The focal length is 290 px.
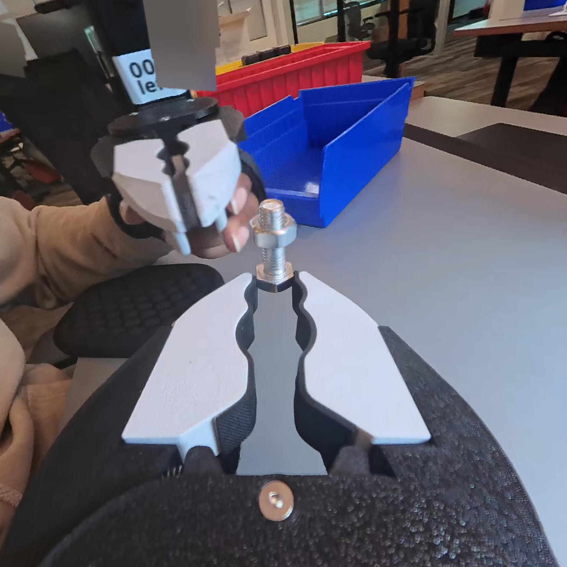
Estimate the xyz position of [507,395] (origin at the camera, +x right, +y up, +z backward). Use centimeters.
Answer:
(14.5, -7.3, -19.2)

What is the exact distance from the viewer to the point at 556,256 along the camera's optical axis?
274 millimetres

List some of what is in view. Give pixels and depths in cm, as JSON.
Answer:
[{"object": "silver bolt", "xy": [273, 262], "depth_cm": 12.1}, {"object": "silver nut", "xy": [274, 235], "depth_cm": 11.0}, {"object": "grey table", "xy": [456, 286], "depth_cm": 27.0}, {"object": "red bin", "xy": [290, 74], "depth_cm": 70.0}]

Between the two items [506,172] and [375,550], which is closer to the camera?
[375,550]

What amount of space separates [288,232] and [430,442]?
0.078 m

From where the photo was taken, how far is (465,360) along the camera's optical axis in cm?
21.5

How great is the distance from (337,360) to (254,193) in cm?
16.4

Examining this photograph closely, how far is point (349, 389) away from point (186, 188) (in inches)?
5.60

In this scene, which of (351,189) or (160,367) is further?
(351,189)

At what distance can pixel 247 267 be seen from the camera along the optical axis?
355mm

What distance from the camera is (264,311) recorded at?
292 millimetres

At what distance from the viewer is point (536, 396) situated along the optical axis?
18.8 cm

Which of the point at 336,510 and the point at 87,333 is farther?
the point at 87,333

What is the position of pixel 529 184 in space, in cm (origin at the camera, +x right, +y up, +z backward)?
(29.7, 11.9, -36.9)

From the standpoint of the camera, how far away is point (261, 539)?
1.71 inches

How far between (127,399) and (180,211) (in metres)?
0.079

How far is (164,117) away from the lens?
0.604 feet

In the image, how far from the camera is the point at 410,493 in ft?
0.163
